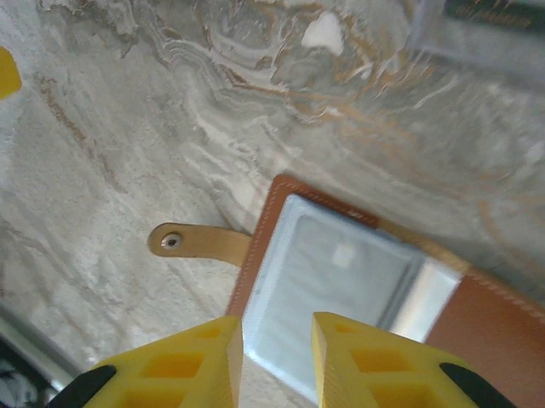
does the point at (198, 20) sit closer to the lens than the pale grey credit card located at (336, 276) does no
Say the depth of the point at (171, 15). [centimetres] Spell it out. nineteen centimetres
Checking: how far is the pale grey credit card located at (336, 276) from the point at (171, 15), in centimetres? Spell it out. eighteen centimetres
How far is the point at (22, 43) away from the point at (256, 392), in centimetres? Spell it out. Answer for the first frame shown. thirty-one centimetres
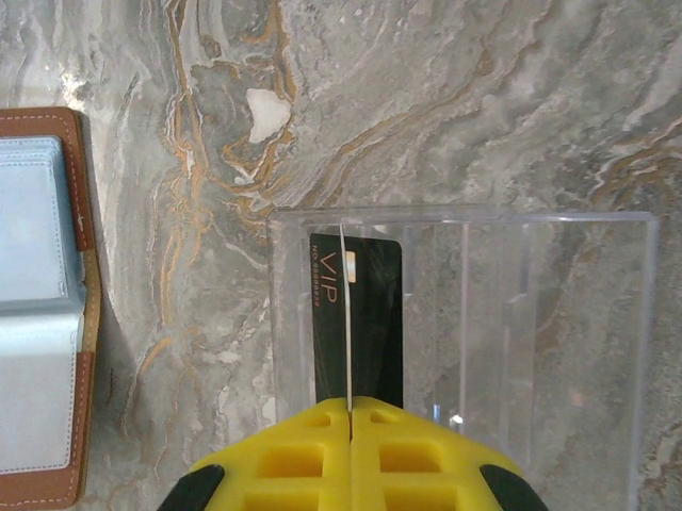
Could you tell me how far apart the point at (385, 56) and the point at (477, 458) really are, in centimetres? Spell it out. fifteen centimetres
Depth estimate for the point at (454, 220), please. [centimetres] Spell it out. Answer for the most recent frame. eighteen centimetres
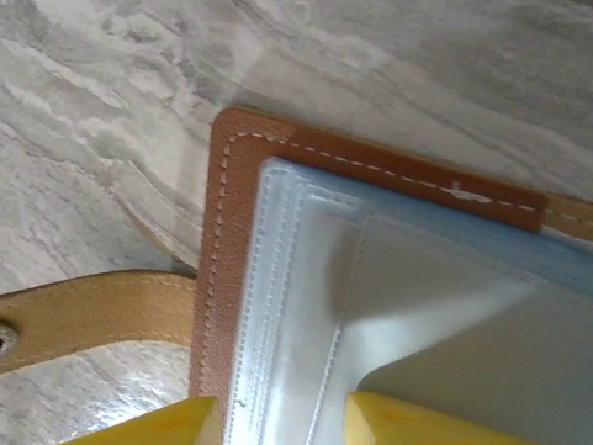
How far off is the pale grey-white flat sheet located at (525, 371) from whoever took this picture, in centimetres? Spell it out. eight centimetres
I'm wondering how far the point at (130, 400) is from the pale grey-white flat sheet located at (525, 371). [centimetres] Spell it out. eleven centimetres
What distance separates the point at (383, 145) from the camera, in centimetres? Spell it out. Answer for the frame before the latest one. seventeen centimetres
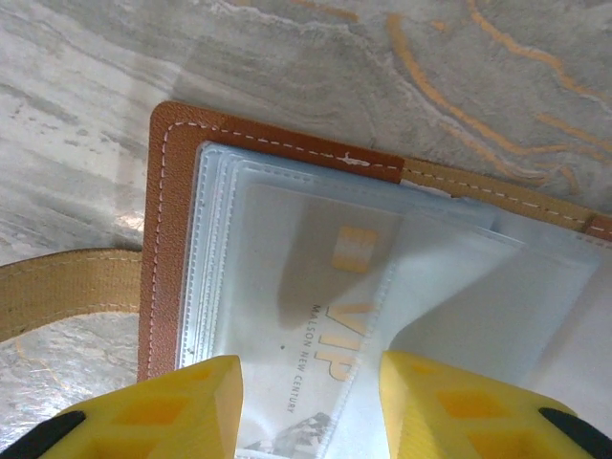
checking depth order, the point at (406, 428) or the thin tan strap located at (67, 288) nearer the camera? the point at (406, 428)
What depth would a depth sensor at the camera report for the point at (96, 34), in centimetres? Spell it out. eight centimetres
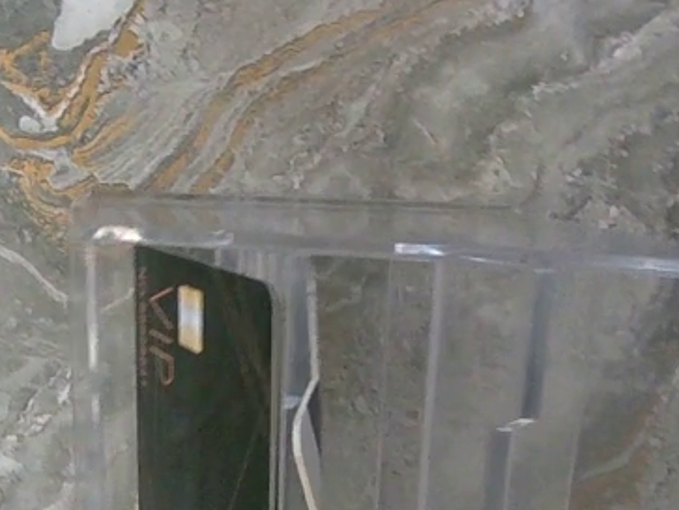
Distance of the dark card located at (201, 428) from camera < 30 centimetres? yes
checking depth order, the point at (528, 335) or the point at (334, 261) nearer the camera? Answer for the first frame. the point at (528, 335)
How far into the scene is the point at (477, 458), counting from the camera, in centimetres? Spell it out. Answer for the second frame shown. six centimetres
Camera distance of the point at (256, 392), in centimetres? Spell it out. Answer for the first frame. twenty-one centimetres
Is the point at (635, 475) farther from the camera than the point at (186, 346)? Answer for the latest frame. yes
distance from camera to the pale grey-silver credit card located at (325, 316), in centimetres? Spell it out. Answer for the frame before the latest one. nine centimetres
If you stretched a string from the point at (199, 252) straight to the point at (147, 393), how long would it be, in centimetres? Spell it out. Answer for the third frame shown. six centimetres
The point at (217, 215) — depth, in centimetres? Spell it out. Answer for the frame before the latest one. nine centimetres
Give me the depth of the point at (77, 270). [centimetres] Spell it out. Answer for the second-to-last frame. ten centimetres
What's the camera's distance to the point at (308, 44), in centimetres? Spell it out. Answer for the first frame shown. sixteen centimetres
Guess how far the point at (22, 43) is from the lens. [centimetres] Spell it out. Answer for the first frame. twenty-six centimetres
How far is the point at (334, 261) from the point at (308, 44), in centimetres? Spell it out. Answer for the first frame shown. eleven centimetres
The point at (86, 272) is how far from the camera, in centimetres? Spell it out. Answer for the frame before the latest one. ten centimetres
